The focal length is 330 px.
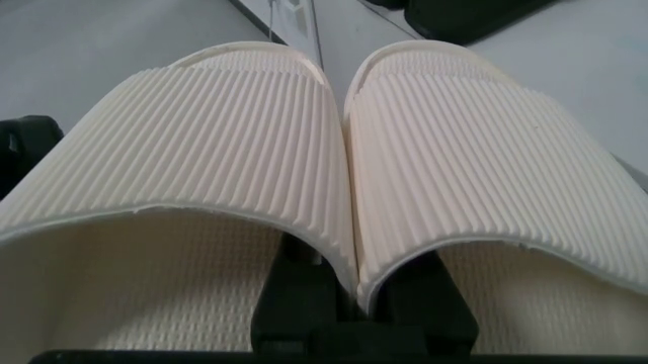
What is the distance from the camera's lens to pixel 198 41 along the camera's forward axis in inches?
61.48

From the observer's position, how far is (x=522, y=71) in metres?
0.282

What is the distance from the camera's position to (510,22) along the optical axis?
316 mm

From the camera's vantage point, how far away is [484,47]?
0.303m

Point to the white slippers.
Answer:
(233, 142)
